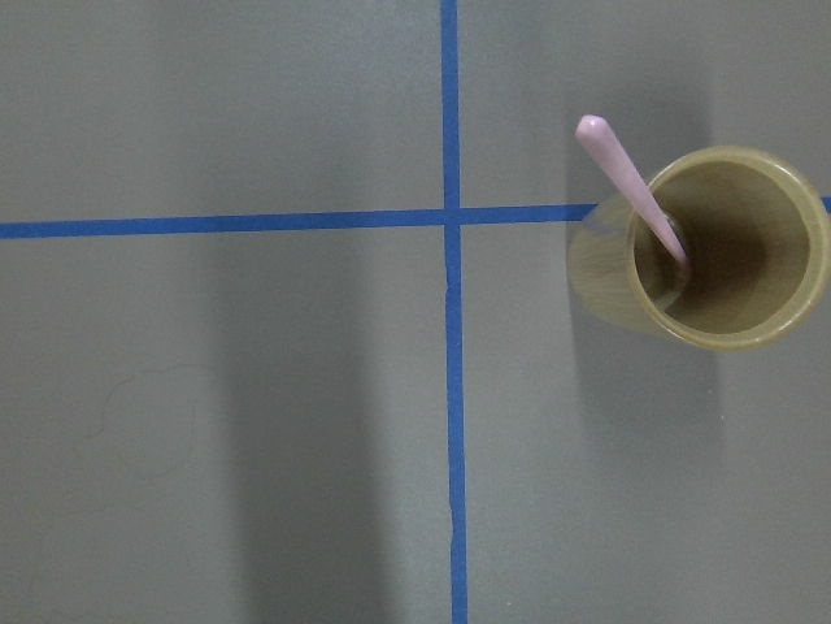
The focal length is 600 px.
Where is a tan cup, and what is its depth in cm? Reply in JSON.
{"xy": [751, 224], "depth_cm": 27.9}
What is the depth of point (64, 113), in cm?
38.1
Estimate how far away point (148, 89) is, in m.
0.377
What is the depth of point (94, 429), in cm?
38.8
